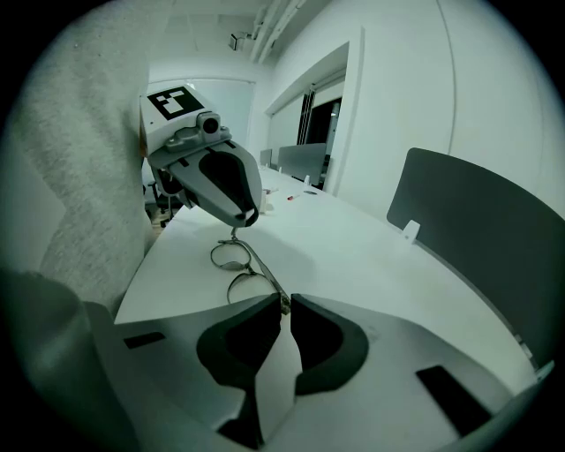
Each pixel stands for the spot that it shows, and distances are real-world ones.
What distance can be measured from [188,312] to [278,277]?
0.109 meters

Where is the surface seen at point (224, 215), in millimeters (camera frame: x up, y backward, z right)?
(13, -123, -58)

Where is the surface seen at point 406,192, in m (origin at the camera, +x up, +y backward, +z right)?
(0.107, -0.306, 0.361)

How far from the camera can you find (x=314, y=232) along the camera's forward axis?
28.2 centimetres

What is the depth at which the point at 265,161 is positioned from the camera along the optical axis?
6.083ft

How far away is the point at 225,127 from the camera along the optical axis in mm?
142

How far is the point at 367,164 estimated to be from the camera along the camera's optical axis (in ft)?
1.768

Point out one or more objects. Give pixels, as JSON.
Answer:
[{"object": "glasses", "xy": [231, 257]}]

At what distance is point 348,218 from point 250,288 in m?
0.360

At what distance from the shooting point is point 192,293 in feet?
0.398

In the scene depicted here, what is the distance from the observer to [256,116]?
6.797 ft

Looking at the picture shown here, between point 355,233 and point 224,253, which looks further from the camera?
point 355,233

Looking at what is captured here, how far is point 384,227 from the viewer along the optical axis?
0.377 meters

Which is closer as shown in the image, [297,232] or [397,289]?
[397,289]

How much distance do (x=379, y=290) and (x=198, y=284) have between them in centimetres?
23.8

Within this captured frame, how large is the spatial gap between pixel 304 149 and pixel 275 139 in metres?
1.506

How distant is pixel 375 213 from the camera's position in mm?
538

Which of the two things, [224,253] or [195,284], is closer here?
[195,284]
